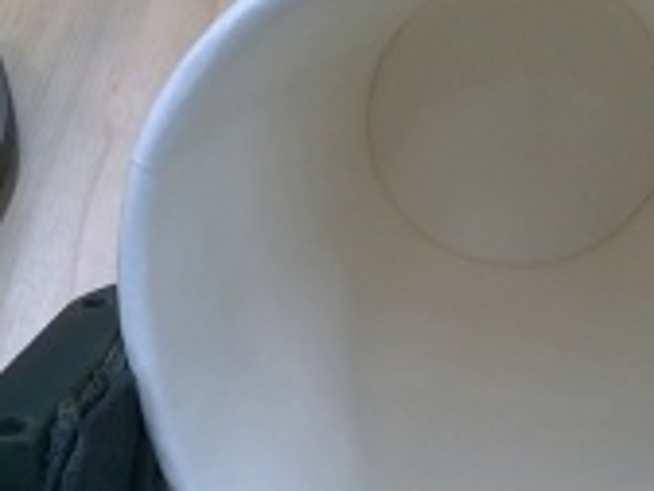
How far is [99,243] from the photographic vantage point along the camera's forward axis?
8.92 inches

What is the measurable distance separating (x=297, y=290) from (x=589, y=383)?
0.039 metres

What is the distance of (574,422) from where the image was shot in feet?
0.332

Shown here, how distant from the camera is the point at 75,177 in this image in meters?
0.235

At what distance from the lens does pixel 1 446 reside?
6.7 cm

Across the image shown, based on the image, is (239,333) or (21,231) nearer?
(239,333)

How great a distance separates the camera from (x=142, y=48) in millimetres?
259

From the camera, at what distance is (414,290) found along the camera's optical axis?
12.1 cm

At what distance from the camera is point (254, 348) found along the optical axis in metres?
0.093

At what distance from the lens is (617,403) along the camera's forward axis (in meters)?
0.100

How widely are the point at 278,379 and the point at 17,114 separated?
174mm

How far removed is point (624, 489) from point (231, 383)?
0.046 m

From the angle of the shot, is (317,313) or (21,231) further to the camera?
(21,231)

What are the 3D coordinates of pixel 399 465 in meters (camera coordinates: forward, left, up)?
(0.097, -0.008, -0.026)

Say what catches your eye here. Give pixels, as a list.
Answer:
- empty cup (519,270)

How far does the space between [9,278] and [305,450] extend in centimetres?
14.8

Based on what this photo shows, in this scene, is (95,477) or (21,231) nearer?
(95,477)

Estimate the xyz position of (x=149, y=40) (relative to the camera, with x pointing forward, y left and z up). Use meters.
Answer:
(0.261, 0.052, 0.060)
